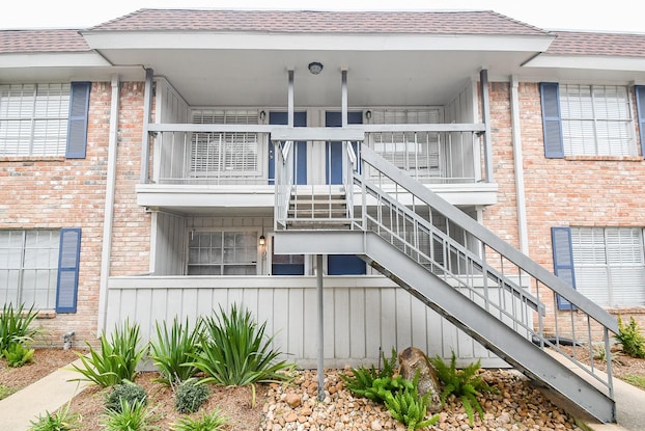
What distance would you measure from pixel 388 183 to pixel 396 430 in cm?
435

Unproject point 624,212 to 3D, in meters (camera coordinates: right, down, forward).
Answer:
(5.78, -0.06, 6.66)

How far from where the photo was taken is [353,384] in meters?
4.12

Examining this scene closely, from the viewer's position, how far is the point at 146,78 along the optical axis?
20.7 ft

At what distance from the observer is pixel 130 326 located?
193 inches

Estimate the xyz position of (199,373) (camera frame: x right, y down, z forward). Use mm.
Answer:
(-1530, 1963, 4350)

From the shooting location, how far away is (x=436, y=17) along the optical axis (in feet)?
22.9

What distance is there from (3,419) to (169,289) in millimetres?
2058

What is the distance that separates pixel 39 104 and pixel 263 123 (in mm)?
4311

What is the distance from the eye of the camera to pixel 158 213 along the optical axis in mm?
6474

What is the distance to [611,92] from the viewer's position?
23.0 feet

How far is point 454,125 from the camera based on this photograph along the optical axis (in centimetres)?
600

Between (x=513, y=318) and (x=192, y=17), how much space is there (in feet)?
23.3

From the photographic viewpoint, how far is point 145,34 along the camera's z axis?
222 inches

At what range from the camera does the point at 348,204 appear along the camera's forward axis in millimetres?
4043

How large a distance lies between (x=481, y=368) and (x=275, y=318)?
301cm

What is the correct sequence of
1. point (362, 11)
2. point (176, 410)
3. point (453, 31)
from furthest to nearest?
point (362, 11), point (453, 31), point (176, 410)

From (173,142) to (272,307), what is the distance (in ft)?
13.6

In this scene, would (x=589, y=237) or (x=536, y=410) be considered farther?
(x=589, y=237)

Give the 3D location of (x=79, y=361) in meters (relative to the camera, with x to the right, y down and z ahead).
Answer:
(-3.72, 2.24, 5.36)

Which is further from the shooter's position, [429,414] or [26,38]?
[26,38]

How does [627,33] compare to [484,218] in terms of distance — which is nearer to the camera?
[484,218]

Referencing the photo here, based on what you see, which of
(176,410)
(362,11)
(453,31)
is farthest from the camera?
(362,11)
